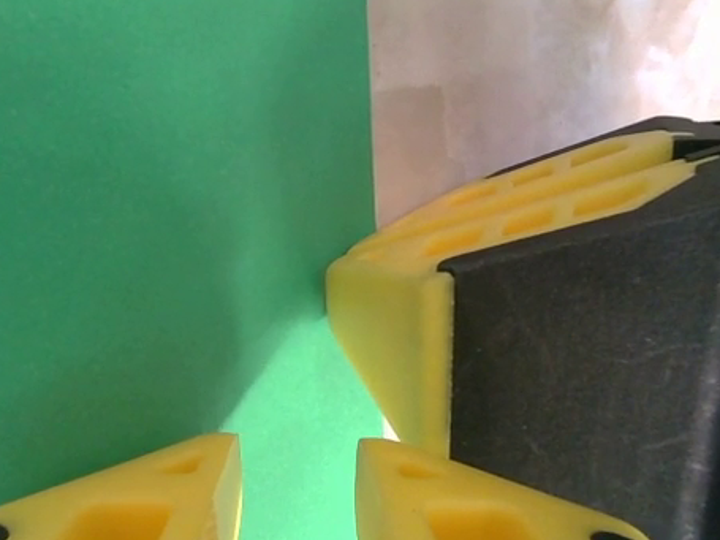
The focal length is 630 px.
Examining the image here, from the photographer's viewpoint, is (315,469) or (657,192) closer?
(657,192)

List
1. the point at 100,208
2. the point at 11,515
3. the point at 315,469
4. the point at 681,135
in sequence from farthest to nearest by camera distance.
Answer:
1. the point at 315,469
2. the point at 681,135
3. the point at 100,208
4. the point at 11,515

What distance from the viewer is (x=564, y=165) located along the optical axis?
11.7 cm

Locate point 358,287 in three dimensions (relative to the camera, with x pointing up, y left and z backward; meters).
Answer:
(-0.003, 0.000, -0.103)

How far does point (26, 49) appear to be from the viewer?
7.4 cm

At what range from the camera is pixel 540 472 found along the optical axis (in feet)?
0.278

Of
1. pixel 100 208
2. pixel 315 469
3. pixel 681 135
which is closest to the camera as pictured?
pixel 100 208

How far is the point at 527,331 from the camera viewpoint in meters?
0.079

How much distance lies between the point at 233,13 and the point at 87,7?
0.078ft

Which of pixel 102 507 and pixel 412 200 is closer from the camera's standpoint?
pixel 102 507

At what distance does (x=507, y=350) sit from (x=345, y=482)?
7.0cm

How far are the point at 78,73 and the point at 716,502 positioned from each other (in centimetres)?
9.7

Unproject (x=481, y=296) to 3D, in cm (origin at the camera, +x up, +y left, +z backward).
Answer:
(-0.3, -1.5, -8.0)

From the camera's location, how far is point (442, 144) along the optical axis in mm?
135

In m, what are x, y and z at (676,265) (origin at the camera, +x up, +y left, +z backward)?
(0.001, -0.034, -0.072)

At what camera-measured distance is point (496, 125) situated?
0.145 m

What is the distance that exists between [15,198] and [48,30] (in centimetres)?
2.2

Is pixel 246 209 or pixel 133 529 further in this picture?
pixel 246 209

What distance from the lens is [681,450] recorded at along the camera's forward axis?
3.08 inches

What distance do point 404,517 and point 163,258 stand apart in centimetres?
5.1

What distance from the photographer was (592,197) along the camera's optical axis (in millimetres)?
90

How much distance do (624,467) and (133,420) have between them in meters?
0.068

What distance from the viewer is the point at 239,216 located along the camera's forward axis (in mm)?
104
